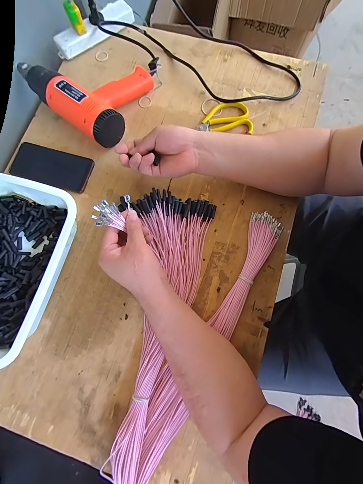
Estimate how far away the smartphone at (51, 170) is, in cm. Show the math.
Opposite edges: (15, 156), (89, 177)
Actual size across the line of sight ≈ 16.1 cm
Apparent size = √((89 − 15)² + (177 − 156)²) = 77 px
Focal length ≈ 220 px
Distance from the camera = focal length × actual size / apparent size = 220 × 16.1 / 77 = 46.0 cm
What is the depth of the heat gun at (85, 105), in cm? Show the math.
Opposite edges: (21, 75), (152, 76)
Actual size across the line of sight ≈ 27.8 cm
Apparent size = √((152 − 21)² + (76 − 75)²) = 131 px
Distance from the camera = focal length × actual size / apparent size = 220 × 27.8 / 131 = 46.7 cm
